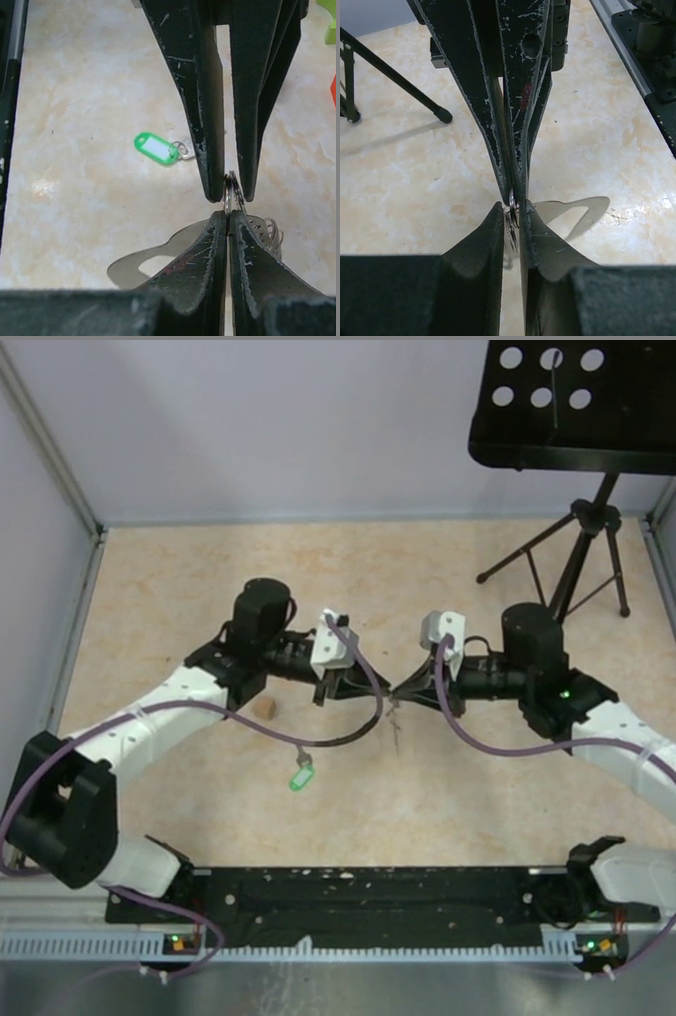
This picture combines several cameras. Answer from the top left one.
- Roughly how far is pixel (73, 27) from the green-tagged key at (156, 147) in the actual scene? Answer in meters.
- 0.19 meters
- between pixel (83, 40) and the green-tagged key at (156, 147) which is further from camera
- pixel (83, 40)
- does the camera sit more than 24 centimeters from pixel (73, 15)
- yes
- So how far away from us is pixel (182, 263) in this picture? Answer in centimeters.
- 9 centimeters
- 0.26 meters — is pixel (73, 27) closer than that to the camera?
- no
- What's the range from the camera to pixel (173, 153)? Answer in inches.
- 15 inches
